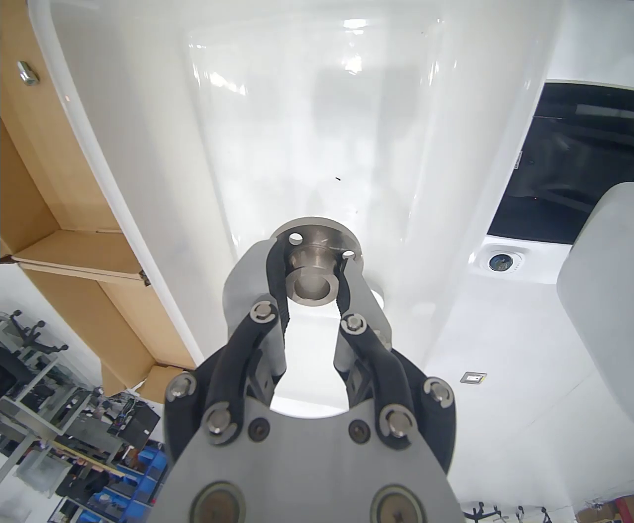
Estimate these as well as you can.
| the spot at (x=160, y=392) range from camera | 17.4 in |
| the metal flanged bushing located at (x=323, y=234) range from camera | 4.8 in |
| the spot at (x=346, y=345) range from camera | 3.4 in |
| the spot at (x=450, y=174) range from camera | 6.9 in |
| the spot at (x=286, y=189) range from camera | 8.2 in |
